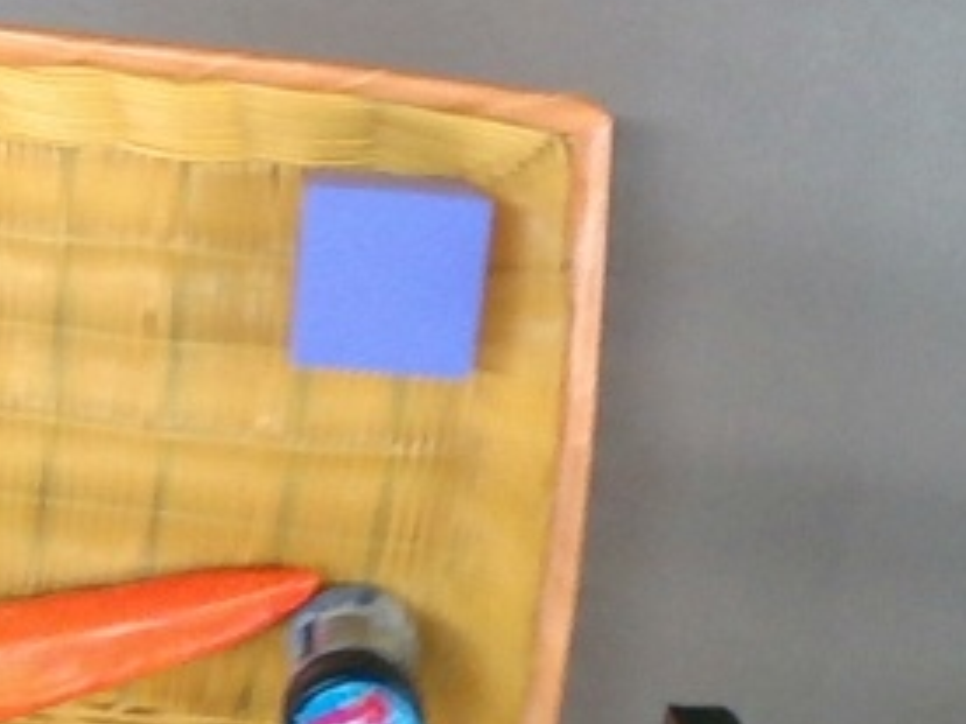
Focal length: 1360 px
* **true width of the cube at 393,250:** 0.061 m
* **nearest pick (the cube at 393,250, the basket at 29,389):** The cube
